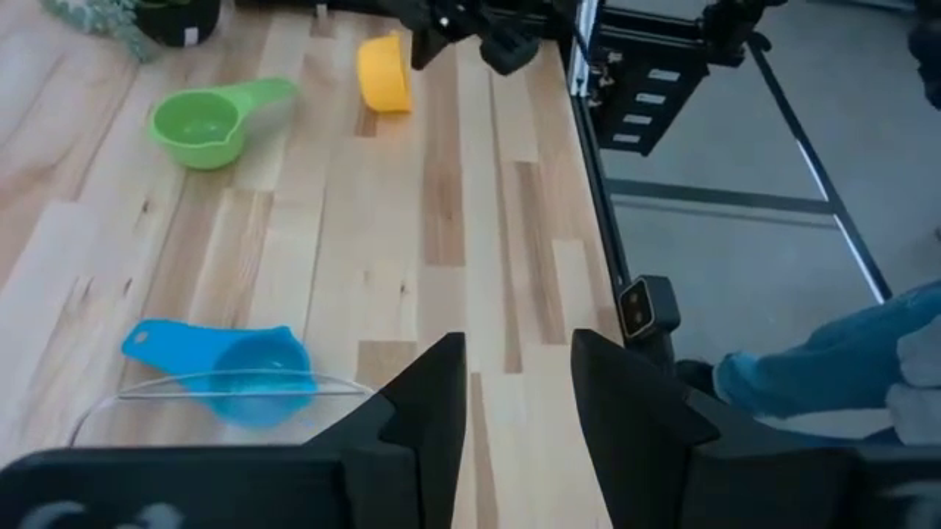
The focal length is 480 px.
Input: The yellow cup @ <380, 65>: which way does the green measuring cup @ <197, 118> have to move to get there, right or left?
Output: right
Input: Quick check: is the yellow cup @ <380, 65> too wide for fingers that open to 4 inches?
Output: No.
